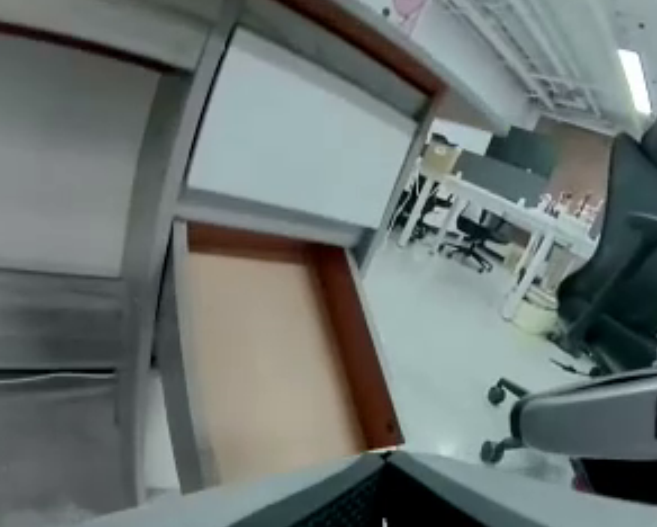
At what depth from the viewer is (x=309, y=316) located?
1.252 feet

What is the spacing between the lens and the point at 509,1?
8.818ft

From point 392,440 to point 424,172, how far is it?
9.266 feet

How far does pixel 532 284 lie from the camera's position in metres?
2.156

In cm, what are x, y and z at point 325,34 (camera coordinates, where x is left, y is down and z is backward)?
(0.8, -18.3, -24.7)

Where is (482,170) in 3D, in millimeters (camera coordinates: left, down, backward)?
(-1173, -746, -2409)

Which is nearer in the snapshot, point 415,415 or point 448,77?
point 448,77

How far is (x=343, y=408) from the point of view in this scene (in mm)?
341

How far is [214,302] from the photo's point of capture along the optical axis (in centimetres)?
32.7

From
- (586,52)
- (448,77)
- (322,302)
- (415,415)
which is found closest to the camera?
(448,77)

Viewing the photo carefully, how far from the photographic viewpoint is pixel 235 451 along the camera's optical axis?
26.7cm

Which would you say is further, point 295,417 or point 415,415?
point 415,415

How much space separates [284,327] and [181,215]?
0.513 ft

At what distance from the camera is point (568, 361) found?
1826 millimetres

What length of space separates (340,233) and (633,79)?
12.606 feet

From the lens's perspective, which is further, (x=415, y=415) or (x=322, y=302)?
(x=415, y=415)

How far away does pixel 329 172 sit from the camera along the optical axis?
1.001 feet

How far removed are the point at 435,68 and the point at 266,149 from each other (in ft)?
0.501

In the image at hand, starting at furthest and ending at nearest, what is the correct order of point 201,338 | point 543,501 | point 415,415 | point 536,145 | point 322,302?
1. point 536,145
2. point 415,415
3. point 322,302
4. point 201,338
5. point 543,501

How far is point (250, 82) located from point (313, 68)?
53 millimetres

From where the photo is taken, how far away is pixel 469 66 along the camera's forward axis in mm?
3629

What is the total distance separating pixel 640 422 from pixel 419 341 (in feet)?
4.588

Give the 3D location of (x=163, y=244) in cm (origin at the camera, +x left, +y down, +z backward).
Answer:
(13.3, -1.6, -26.6)
